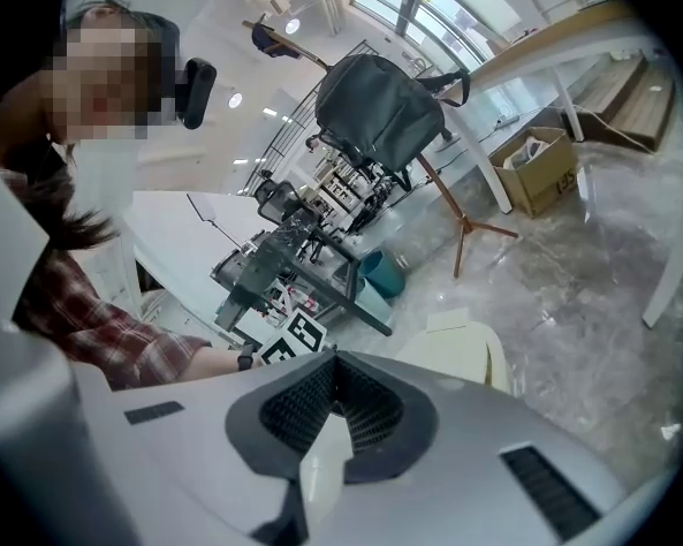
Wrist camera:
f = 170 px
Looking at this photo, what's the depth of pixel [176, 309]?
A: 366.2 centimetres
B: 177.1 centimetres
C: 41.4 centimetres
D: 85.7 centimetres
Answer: A
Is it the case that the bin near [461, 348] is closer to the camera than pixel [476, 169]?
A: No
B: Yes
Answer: B
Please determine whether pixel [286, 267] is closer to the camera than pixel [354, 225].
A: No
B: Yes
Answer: B
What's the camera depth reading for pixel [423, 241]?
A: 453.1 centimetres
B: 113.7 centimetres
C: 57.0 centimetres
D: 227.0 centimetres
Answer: B
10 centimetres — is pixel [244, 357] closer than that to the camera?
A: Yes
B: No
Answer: B
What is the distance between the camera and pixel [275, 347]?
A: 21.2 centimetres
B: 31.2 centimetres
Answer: A
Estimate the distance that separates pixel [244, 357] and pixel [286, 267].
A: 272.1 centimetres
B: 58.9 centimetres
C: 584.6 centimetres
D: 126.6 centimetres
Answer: B
